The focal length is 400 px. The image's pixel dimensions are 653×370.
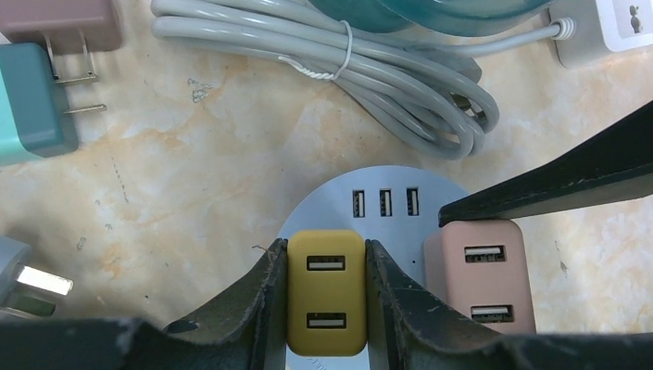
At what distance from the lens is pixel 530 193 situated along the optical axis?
11.0 cm

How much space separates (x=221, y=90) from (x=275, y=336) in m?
0.145

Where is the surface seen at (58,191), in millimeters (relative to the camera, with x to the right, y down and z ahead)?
(-117, 3, 174)

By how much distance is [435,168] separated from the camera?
9.15 inches

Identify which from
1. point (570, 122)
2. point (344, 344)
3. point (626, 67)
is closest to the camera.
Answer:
point (344, 344)

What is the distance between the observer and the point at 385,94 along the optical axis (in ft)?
0.647

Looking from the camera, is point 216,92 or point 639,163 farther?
point 216,92

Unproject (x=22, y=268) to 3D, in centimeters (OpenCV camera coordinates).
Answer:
(-11.8, 3.2, 15.3)

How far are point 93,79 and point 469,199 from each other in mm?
157

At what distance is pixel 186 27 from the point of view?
158mm

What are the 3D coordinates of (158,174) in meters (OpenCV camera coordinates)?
(-0.078, -0.005, 0.187)

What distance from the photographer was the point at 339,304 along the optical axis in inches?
4.92

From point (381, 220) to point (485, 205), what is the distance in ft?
0.198

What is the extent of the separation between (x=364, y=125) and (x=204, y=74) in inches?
3.42

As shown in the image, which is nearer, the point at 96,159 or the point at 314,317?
the point at 314,317

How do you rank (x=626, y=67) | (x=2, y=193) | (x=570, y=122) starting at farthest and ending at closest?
(x=626, y=67) → (x=570, y=122) → (x=2, y=193)

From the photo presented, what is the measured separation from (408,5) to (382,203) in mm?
79

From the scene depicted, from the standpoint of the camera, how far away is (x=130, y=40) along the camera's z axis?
189 mm

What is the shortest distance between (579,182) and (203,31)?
14.0 centimetres

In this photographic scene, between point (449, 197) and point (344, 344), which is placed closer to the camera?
point (344, 344)

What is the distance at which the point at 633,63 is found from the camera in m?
0.293

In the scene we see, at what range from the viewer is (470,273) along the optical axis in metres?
0.120

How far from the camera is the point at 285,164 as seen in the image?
20.6cm
